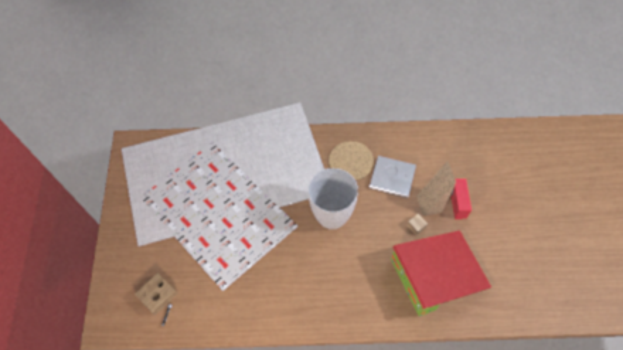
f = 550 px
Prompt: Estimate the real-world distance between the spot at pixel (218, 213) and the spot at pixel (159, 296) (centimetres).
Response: around 22 cm

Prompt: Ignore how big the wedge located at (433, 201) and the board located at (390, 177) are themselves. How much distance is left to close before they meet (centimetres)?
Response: around 2 cm

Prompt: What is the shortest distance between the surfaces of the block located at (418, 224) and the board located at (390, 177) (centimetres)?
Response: around 5 cm

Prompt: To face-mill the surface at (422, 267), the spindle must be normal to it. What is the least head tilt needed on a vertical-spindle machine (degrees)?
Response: around 24 deg

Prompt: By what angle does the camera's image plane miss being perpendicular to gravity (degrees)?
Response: around 28 deg

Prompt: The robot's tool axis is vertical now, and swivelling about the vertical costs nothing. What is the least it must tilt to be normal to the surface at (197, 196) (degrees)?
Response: around 0 deg

